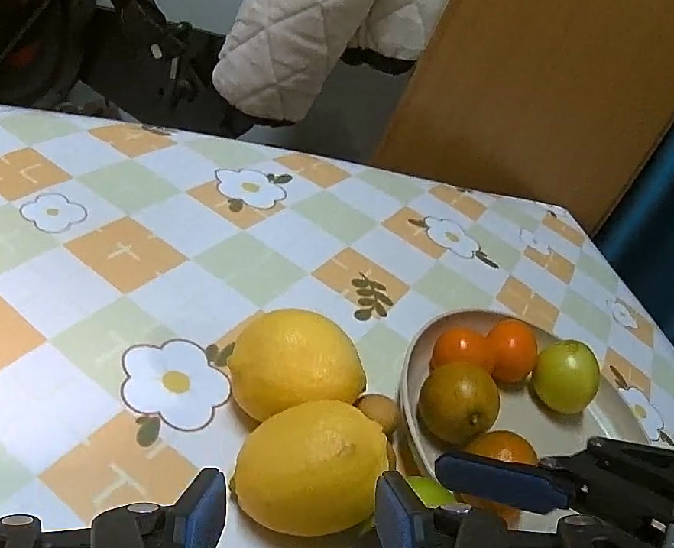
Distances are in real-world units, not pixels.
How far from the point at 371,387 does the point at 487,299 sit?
16.2 centimetres

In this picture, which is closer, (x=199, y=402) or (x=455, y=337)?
(x=199, y=402)

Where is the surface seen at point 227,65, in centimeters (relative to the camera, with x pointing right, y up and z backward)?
(-15.8, 31.5, -80.8)

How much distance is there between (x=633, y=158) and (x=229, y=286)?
22.53 inches

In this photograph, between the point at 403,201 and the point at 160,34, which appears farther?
the point at 160,34

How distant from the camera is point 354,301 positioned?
373 mm

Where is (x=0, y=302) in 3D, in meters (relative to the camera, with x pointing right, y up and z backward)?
(-0.173, -0.010, -0.259)

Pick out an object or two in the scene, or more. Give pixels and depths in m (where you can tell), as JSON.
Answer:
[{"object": "beige plate", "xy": [592, 428]}, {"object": "wooden board", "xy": [581, 8], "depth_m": 0.573}, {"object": "exercise bike", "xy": [46, 8], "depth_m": 0.960}, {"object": "table", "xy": [8, 290], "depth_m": 0.268}]

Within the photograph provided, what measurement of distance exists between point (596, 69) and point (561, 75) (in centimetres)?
4.5

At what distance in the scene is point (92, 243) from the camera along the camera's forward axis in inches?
12.59

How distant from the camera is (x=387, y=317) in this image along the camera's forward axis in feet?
1.222

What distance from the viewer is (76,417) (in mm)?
230

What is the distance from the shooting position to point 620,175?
676 millimetres

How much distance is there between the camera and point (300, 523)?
20.3cm

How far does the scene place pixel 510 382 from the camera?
352mm

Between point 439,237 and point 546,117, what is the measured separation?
0.958 ft

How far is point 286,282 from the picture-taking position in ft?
1.185

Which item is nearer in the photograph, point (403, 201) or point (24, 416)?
point (24, 416)
